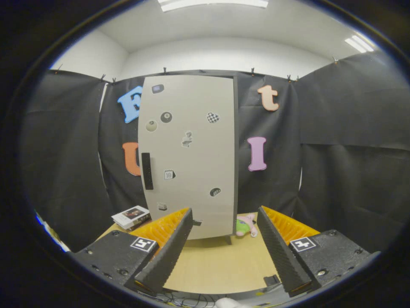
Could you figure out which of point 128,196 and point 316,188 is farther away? point 128,196
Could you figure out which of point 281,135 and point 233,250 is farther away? point 281,135
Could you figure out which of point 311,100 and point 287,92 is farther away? point 287,92
